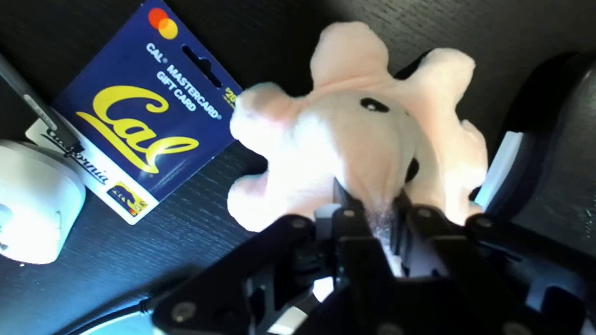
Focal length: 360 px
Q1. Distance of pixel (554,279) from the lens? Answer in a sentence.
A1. The range from the camera to pixel (554,279) is 100 mm.

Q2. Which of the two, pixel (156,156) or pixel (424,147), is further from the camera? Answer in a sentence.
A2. For pixel (156,156) versus pixel (424,147), the deeper object is pixel (156,156).

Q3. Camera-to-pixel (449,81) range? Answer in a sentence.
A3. In camera coordinates, pixel (449,81) has a depth of 186 mm.

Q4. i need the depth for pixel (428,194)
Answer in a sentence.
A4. From the viewpoint of this photo, pixel (428,194) is 152 mm away.

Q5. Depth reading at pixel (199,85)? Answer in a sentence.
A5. The camera sees pixel (199,85) at a depth of 225 mm.

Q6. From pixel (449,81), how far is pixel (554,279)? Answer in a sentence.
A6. Going straight from pixel (449,81) to pixel (554,279) covers 115 mm.

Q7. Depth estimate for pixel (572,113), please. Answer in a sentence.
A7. From the viewpoint of this photo, pixel (572,113) is 195 mm away.

